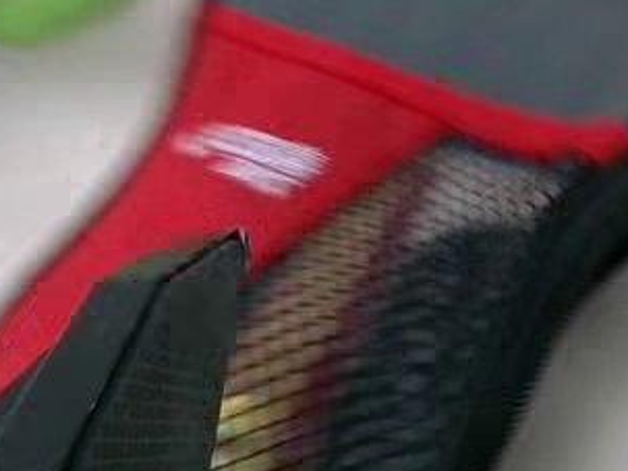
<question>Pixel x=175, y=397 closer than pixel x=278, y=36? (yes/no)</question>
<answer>yes</answer>
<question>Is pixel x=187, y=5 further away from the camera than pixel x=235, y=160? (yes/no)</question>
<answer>yes</answer>
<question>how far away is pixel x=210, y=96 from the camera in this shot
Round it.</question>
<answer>23 cm</answer>
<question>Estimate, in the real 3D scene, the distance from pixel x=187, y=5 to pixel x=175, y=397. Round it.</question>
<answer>21 cm</answer>
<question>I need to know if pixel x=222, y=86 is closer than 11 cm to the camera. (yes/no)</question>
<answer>no</answer>
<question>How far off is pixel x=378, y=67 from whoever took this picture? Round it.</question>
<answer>22 cm</answer>
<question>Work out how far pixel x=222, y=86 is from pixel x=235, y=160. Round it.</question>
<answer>3 cm</answer>
